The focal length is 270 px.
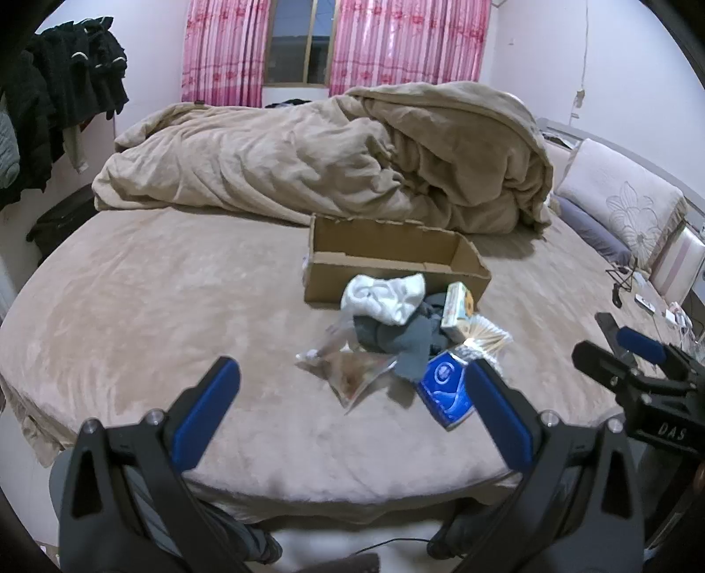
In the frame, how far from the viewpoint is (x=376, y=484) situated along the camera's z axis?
0.197m

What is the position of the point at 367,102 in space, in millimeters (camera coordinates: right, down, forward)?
(40, -425, 523)

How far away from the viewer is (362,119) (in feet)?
1.634

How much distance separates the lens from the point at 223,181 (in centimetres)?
48.8

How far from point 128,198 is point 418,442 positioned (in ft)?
2.672

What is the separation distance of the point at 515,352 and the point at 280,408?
313 millimetres

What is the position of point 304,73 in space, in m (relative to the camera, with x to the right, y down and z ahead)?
(-0.476, -2.171, 2.124)

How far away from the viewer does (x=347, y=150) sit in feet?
1.491

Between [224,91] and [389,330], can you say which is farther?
[224,91]

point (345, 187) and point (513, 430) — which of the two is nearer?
point (513, 430)

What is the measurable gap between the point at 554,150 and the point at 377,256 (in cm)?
167.0

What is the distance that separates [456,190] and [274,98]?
259.3 centimetres

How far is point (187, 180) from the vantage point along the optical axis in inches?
18.93

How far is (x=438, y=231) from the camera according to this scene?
0.429 metres

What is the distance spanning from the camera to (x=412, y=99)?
415mm

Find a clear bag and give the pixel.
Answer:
(348, 370)

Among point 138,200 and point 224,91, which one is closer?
point 138,200

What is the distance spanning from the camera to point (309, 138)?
18.82 inches
